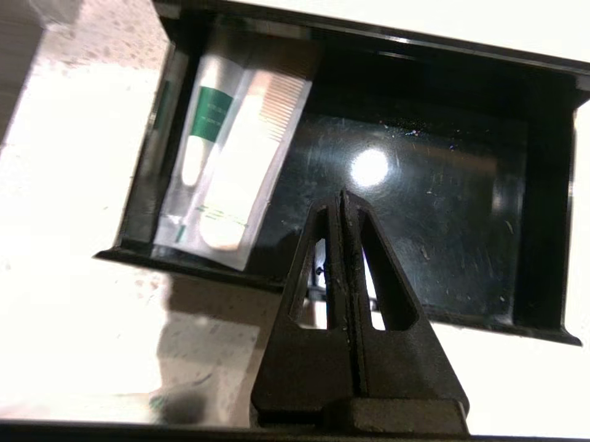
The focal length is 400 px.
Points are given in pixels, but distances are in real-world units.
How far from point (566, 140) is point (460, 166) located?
53mm

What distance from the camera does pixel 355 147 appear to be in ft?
0.74

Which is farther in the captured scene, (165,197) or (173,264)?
(165,197)

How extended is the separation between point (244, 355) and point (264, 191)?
0.288 ft

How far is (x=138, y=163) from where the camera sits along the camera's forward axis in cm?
19.4

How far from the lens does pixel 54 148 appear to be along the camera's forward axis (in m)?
0.24

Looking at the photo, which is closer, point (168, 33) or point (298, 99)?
point (168, 33)

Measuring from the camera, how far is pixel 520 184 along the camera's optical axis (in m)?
0.22

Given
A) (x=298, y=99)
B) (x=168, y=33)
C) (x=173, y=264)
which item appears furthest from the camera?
(x=298, y=99)

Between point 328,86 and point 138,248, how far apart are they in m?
0.14

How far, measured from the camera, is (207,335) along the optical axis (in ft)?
0.70

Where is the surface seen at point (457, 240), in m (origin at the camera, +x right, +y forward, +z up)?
(0.089, 0.215, -0.010)

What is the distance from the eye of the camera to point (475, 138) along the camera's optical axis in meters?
0.23

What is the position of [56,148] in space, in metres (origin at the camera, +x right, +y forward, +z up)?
(-0.141, 0.238, 0.043)

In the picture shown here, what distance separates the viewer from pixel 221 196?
21.0 cm

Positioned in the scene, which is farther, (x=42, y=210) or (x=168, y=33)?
(x=42, y=210)

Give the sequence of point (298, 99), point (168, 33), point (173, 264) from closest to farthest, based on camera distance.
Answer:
point (173, 264) → point (168, 33) → point (298, 99)

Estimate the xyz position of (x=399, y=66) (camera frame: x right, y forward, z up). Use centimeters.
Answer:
(5.2, 19.5, 7.7)

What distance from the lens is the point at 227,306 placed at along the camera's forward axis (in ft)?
0.71

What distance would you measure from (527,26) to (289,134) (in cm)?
12.5

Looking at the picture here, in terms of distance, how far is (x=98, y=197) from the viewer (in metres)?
0.23

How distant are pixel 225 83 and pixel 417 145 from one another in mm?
113

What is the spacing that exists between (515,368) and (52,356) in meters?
0.24
